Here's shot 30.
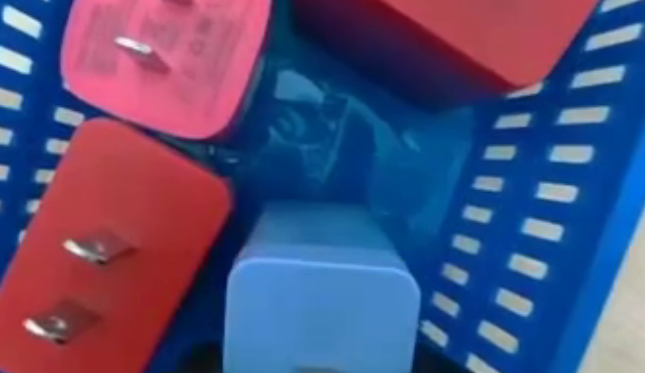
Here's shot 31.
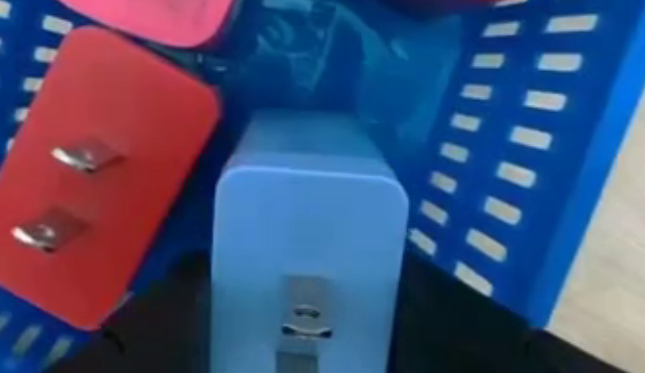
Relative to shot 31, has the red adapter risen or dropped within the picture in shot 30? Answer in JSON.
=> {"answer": "dropped"}
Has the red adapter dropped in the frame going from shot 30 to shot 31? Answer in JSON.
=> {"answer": "no"}
